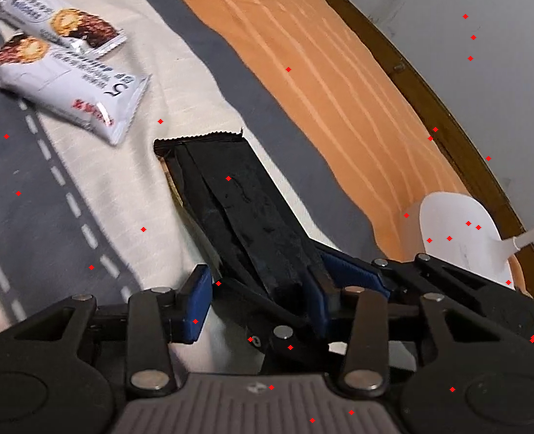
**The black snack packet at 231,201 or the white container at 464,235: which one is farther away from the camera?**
white container

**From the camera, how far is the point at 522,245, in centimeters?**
25.5

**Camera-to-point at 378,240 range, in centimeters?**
23.5

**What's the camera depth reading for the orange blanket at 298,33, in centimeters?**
30.2

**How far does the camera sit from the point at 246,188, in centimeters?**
18.2

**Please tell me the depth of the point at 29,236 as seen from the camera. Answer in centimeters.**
13.1

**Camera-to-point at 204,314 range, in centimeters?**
12.4

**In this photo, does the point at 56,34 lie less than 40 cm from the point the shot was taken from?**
yes

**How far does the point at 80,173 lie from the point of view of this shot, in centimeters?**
16.2

